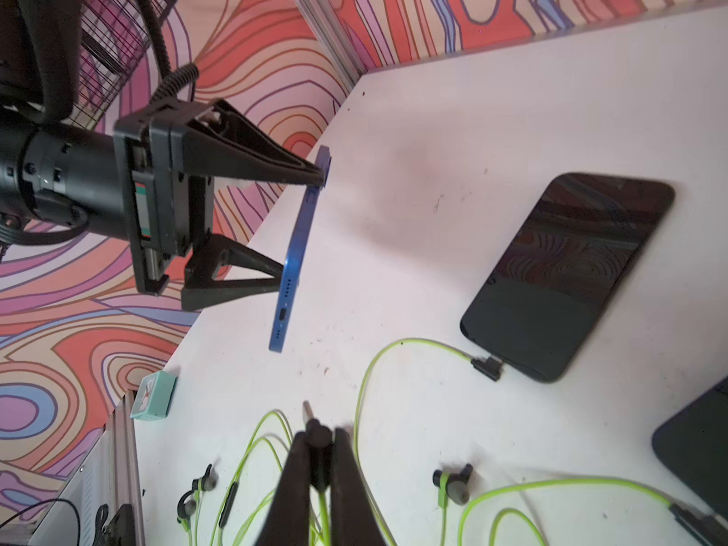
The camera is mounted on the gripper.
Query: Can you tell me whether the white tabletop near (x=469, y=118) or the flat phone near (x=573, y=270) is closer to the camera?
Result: The flat phone, it seems.
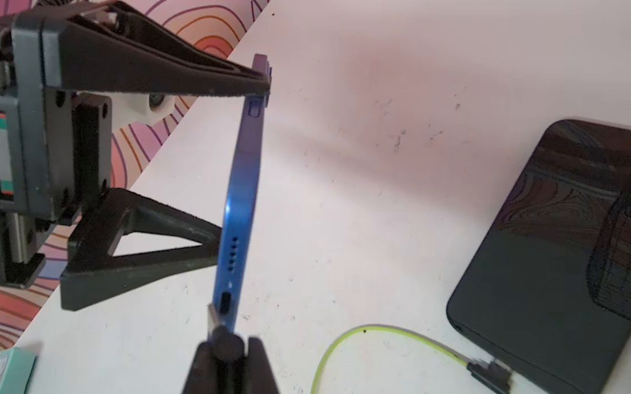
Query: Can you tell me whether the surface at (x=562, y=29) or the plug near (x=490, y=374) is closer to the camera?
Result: The plug near (x=490, y=374), it seems.
